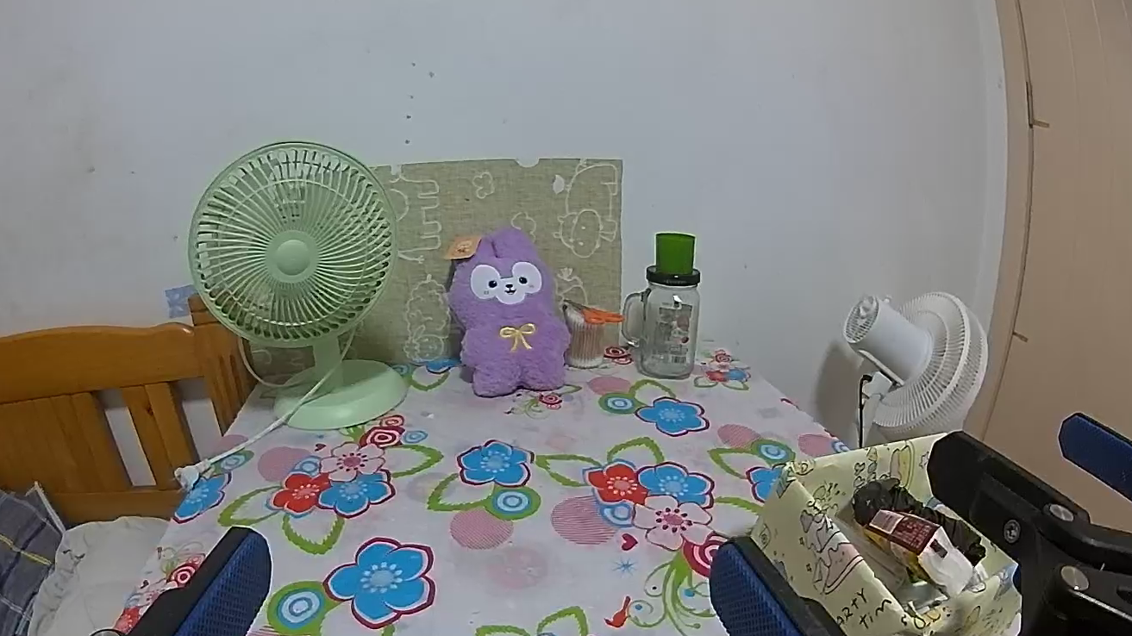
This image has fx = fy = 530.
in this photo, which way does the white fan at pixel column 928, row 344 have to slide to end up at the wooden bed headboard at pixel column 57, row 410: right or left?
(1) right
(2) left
2
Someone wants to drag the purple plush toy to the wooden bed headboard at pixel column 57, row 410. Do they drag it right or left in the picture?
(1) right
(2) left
2
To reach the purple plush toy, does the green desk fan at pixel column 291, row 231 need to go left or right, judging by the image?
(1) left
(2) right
2
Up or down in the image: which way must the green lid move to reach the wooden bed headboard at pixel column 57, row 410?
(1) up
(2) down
2
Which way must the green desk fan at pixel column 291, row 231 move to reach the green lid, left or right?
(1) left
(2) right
2
